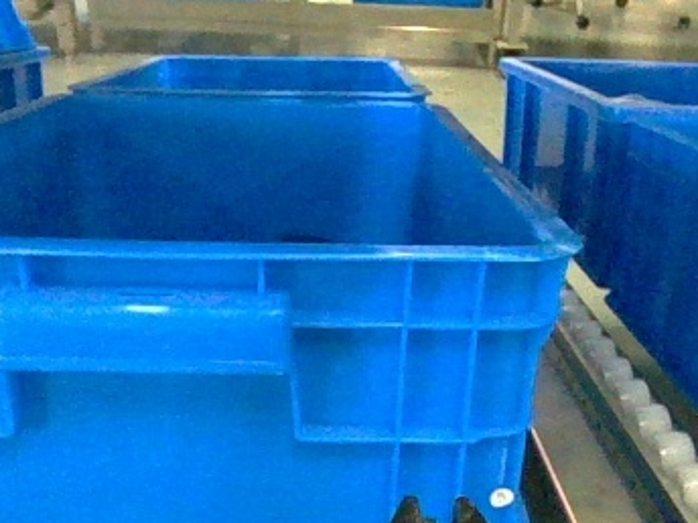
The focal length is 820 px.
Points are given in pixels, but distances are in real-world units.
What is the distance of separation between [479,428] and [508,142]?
2.665 ft

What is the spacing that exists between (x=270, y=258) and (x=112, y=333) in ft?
0.200

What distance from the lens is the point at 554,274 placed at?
30.2 cm

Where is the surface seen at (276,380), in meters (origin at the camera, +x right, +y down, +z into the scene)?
(-0.027, 0.046, 0.311)

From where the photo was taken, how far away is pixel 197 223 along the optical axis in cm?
71.9

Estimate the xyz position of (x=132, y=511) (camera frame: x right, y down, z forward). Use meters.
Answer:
(-0.089, 0.104, 0.334)

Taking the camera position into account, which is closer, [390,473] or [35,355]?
[35,355]

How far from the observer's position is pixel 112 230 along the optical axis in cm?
71.6

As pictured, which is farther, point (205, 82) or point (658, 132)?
point (205, 82)

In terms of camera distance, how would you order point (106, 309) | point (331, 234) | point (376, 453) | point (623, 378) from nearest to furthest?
point (106, 309) → point (376, 453) → point (623, 378) → point (331, 234)

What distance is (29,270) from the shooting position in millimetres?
291

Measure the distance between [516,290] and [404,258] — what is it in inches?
1.78

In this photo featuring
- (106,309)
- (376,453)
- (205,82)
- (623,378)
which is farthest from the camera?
(205,82)

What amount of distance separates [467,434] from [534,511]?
0.129 meters

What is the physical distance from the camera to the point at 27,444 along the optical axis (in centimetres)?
32.1

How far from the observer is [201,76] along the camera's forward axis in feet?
3.599

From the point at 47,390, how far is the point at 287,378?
0.091 m

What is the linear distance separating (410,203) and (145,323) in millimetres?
434

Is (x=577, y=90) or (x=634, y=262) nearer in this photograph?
(x=634, y=262)

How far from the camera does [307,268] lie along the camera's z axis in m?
0.292

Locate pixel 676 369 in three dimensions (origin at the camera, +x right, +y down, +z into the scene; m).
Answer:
(0.229, 0.076, 0.563)

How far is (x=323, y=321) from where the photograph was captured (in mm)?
298

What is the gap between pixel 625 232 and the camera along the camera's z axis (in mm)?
662
